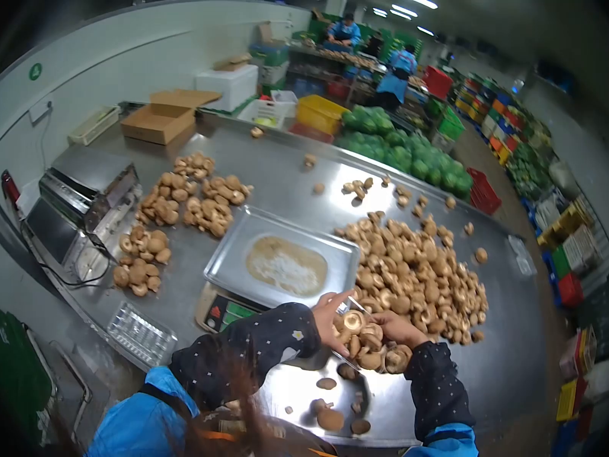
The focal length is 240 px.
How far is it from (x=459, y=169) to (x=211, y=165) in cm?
210.4

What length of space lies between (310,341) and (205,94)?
1.402 meters

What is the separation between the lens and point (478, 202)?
2.106 meters

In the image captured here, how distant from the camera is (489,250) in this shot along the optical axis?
898 mm

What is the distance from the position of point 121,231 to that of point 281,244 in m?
0.544

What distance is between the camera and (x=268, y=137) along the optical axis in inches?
42.70

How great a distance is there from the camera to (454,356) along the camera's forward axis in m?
0.550

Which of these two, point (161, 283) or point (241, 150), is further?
point (241, 150)

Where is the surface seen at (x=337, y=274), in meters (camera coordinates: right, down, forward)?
(0.082, 0.115, 0.570)

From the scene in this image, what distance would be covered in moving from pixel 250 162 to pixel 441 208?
98.3cm

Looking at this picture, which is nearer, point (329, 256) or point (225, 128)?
point (329, 256)

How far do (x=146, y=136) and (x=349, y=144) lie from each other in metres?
1.744

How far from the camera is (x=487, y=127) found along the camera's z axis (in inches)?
214.51

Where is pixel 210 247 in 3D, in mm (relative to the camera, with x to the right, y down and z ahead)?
(-285, 57, 666)

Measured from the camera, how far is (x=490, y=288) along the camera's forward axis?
751mm

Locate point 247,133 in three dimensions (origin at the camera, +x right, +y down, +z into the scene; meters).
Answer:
(-0.289, -0.472, 1.082)

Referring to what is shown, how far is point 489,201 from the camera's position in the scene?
2.178 meters

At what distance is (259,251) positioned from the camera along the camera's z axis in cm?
57.1

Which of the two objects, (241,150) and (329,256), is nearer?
(329,256)

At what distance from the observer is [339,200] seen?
922 mm

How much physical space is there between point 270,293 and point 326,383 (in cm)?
26.4
